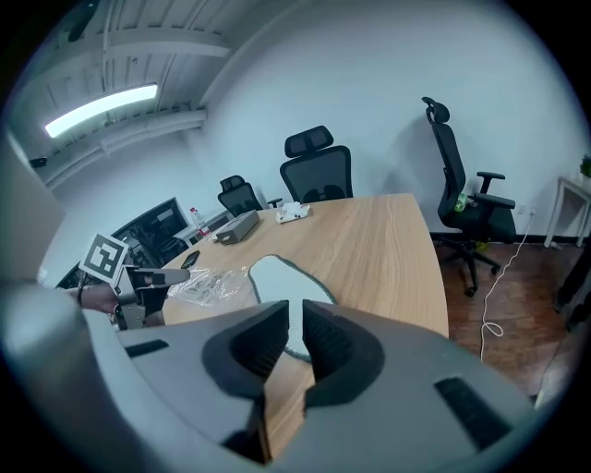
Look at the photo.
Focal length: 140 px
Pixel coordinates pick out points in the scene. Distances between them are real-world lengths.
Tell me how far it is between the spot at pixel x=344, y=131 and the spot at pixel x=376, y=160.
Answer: 39.1 centimetres.
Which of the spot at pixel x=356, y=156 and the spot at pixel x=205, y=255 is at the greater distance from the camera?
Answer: The spot at pixel x=356, y=156.
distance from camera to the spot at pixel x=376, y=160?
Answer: 107.6 centimetres.
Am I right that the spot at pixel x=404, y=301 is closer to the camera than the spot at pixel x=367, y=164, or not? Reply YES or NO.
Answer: YES.
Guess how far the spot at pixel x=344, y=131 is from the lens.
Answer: 108.1 centimetres.
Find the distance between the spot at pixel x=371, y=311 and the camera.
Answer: 17.7 centimetres.
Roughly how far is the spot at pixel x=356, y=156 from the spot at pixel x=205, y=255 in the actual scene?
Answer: 141.8 centimetres.
